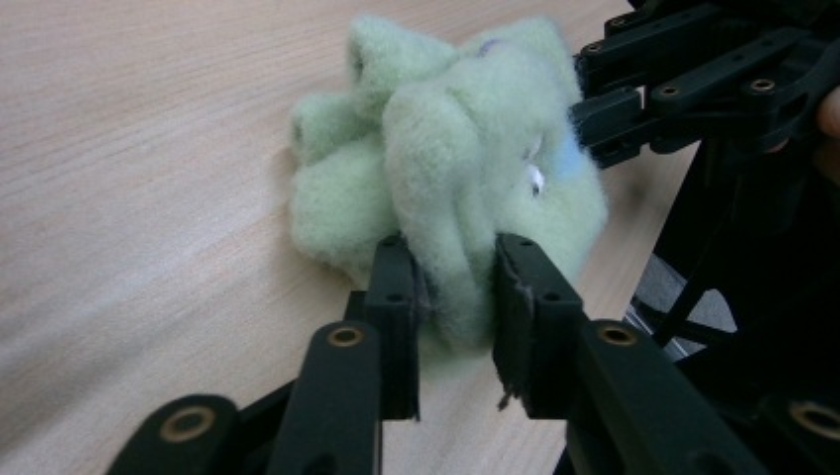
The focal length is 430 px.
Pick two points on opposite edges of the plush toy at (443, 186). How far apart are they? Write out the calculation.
Actual size: about 8.3 cm
Edge pixels: (296, 186), (599, 186)
Size in the image = 599 - 296 = 303 px
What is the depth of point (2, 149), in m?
0.091
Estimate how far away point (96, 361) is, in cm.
8.4
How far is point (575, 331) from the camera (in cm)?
6.9
